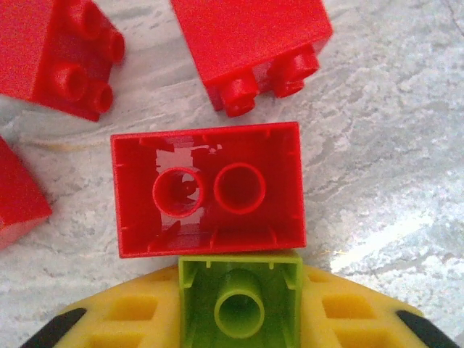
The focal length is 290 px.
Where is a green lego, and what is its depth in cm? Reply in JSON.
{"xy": [259, 315], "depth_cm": 7.2}
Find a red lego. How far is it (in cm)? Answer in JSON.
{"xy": [60, 45], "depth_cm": 6.7}
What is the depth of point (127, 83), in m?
0.094
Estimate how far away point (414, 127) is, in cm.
9.3
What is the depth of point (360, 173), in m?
0.094
